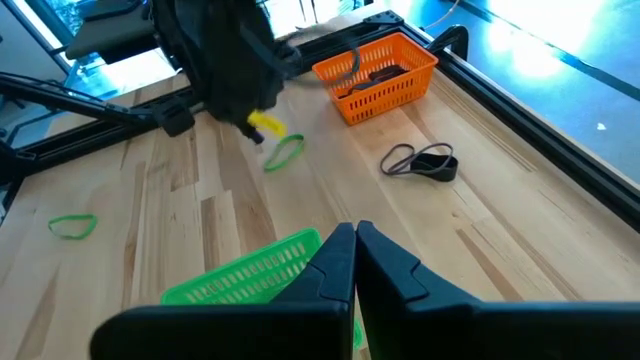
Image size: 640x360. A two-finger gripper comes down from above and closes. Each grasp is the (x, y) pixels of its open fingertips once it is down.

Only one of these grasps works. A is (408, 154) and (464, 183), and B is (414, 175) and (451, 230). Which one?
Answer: A

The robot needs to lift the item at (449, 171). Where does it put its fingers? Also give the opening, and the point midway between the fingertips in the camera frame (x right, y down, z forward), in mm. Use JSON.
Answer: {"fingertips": [[415, 147], [447, 194]], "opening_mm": 82, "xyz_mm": [122, -13, 383]}

